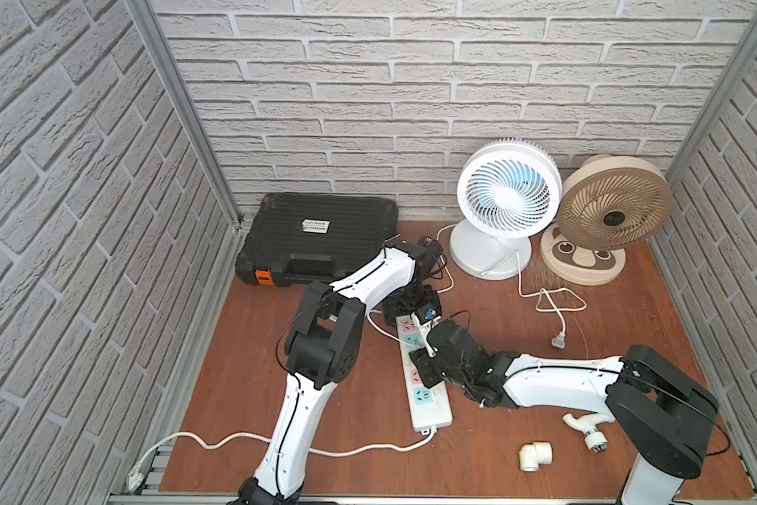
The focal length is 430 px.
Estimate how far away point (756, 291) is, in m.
0.864
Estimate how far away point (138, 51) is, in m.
0.837
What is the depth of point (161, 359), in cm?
93.0
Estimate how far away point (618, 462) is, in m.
0.831
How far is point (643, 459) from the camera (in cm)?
50.8
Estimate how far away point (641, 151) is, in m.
1.090
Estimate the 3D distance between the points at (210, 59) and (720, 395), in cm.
133.2
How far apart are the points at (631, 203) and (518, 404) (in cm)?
51.8
